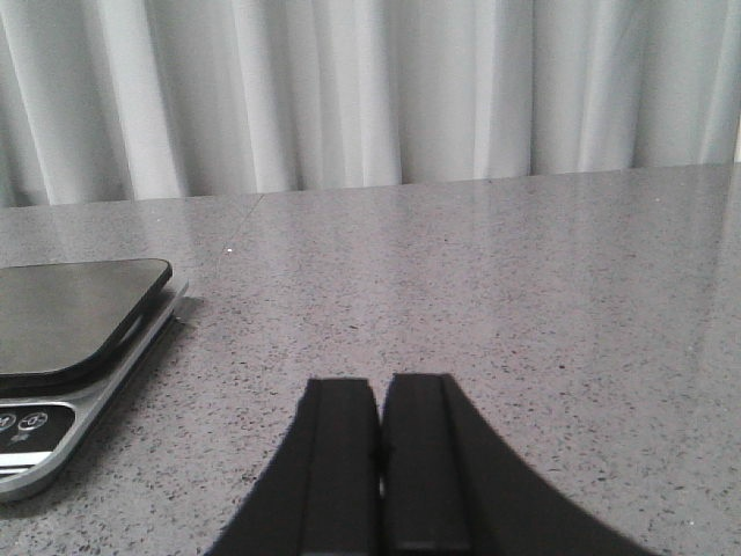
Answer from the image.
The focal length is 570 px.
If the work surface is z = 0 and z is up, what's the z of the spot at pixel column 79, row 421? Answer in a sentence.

It's 2.0 centimeters up.

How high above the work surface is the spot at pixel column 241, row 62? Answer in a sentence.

It's 15.1 centimeters up.

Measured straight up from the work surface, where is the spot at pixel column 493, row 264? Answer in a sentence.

Its height is 0.0 centimeters.

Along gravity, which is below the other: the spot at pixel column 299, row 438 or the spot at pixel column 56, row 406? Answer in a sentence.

It's the spot at pixel column 56, row 406.

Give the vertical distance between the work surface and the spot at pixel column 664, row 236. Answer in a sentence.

It's 0.0 centimeters up.

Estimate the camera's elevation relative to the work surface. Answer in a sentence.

The camera is at 17.3 centimeters.

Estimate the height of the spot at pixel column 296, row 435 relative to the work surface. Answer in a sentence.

Its height is 11.7 centimeters.

